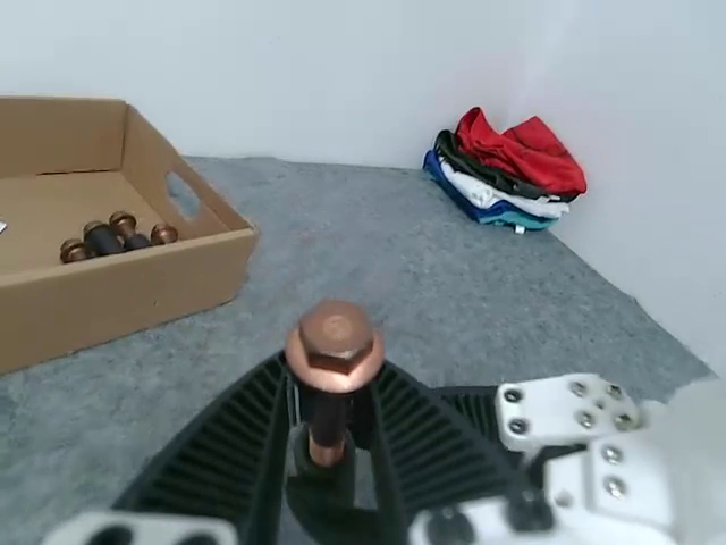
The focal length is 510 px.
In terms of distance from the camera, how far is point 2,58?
0.400 metres

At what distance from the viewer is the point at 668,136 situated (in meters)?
0.622

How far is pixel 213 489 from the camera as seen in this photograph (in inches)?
3.22

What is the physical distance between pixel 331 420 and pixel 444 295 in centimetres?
40.1

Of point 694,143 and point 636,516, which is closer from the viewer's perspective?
point 636,516

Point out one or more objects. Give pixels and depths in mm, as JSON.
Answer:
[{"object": "copper bolt", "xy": [330, 358], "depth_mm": 106}, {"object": "cardboard box", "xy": [125, 285], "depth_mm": 299}]

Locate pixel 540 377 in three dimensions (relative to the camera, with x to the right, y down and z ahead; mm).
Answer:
(163, 95, 468)

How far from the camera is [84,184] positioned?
1.407 feet

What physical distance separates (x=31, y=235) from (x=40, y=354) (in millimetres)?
115

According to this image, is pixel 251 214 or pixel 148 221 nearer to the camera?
pixel 148 221

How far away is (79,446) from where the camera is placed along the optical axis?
267 millimetres

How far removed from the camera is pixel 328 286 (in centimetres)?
45.1

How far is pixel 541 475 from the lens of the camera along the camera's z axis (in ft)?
0.468

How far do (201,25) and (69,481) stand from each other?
392 mm

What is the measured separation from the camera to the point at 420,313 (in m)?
0.472

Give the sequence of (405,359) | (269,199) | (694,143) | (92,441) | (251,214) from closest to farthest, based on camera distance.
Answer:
(92,441)
(405,359)
(251,214)
(269,199)
(694,143)

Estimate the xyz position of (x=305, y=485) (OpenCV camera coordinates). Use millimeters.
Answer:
(-16, 61, 148)
